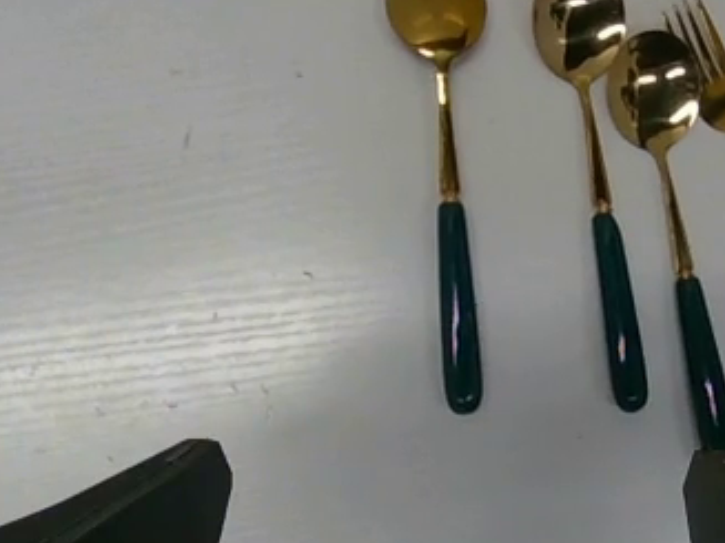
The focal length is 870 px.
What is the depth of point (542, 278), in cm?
35.8
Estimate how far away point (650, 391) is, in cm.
36.6
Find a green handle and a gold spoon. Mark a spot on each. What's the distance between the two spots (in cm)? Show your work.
Green handle: at (619, 304), depth ~ 35.4 cm
Gold spoon: at (652, 78), depth ~ 34.7 cm
Gap across the image ~ 9.1 cm
Depth gap = 35.4 - 34.7 = 0.7 cm
Straight-line distance = sqrt(gap across the image**2 + depth gap**2) = sqrt(9.1**2 + 0.7**2) = 9.1 cm
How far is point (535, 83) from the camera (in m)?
0.356
